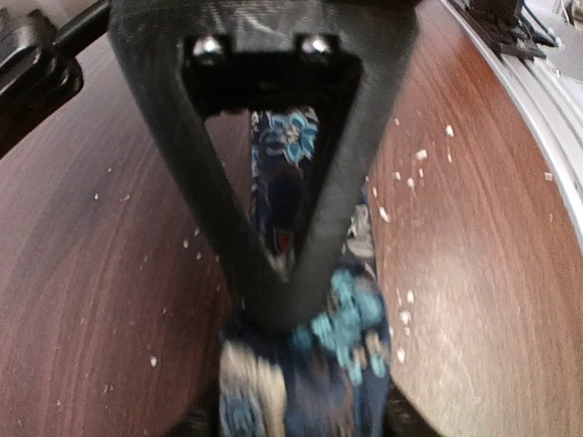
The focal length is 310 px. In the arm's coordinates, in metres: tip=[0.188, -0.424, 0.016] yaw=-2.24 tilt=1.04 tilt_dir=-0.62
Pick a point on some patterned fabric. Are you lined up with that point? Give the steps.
Patterned fabric: at (314, 381)
Where the gripper would land if lowered vertically: (302, 386)
Gap right in the picture ≈ 0.006 m
Gap up in the picture ≈ -0.001 m
Picture right, in the arm's axes = (cos(yaw), sin(yaw)) = (cos(-2.24), sin(-2.24)) = (-0.620, -0.784)
Picture up, in the arm's axes = (-sin(yaw), cos(yaw)) = (0.784, -0.620)
Move = gap right × picture right + gap up × picture up = 0.006 × (-0.620, -0.784) + (-0.001) × (0.784, -0.620) = (-0.005, -0.004) m
New position = tip + move = (0.188, -0.424) + (-0.005, -0.004) = (0.183, -0.428) m
Length of the move = √((-0.005)² + (-0.004)²) = 0.006 m
Lined up (within 0.02 m)? 0.006 < 0.02, so yes
